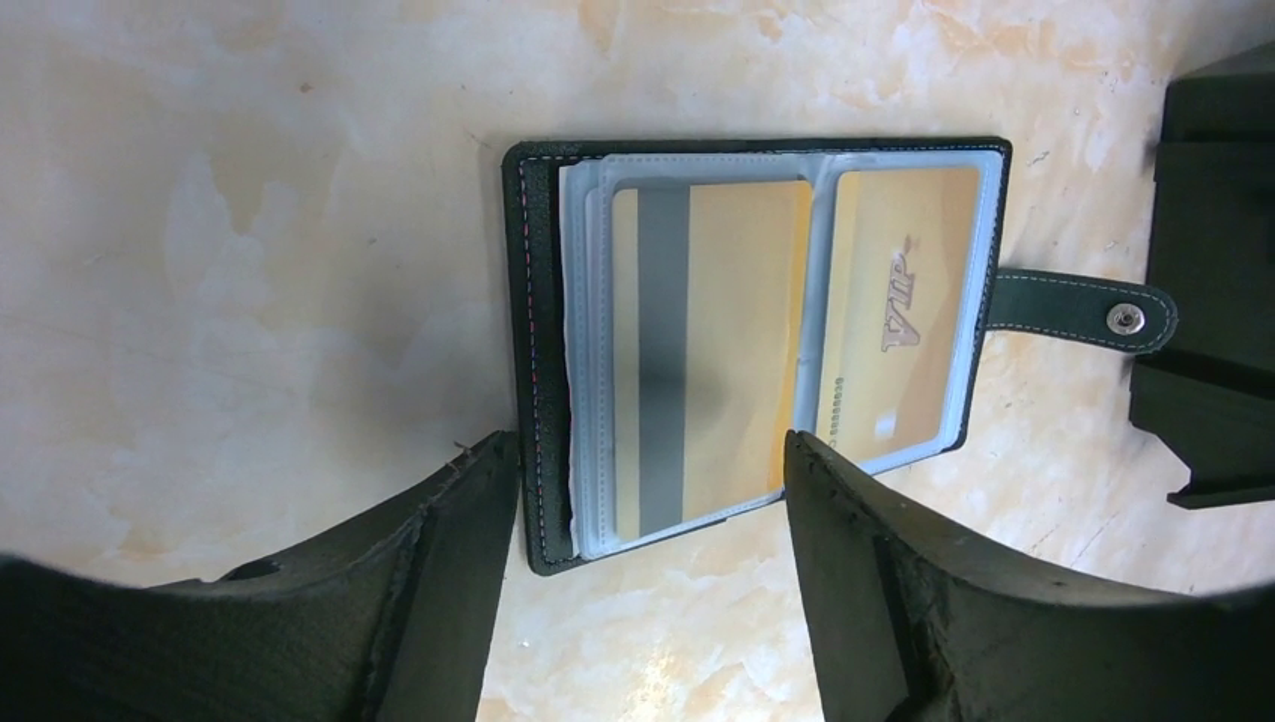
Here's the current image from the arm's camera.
The object referred to as the gold card at (705, 239) is roughly 8.5 cm long.
